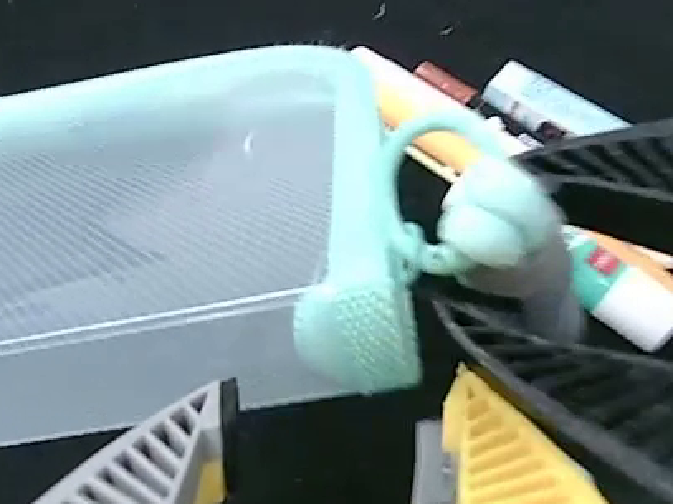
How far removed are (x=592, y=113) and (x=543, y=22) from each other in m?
0.068

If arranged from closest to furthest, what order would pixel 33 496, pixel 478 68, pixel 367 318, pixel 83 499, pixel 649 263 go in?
1. pixel 83 499
2. pixel 367 318
3. pixel 33 496
4. pixel 649 263
5. pixel 478 68

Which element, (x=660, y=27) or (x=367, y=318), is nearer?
(x=367, y=318)

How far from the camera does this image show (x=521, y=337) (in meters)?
0.112

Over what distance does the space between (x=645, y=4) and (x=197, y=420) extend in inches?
12.51

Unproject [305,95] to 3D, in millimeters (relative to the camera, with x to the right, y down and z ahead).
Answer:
(-9, -45, 218)

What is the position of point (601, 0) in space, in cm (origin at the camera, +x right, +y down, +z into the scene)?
(11.7, -11.2, 35.0)

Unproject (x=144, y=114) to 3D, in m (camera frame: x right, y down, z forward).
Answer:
(-0.055, -0.040, 0.215)

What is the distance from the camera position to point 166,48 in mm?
298

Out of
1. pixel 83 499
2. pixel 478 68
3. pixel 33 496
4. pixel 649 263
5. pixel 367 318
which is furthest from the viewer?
pixel 478 68

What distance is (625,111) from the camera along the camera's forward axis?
1.024 feet

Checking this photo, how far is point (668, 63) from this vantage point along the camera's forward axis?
1.089 feet

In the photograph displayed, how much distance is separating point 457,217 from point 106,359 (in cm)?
7.3

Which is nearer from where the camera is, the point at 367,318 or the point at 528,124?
the point at 367,318

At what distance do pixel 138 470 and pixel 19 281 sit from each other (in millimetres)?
111

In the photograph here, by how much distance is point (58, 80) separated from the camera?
0.281 m

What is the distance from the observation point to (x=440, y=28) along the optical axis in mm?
327

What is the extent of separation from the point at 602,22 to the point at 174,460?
0.996ft

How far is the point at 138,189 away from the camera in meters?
0.212

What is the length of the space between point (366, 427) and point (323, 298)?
107 millimetres

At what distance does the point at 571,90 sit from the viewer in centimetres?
31.5

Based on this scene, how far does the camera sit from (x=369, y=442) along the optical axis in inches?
8.58
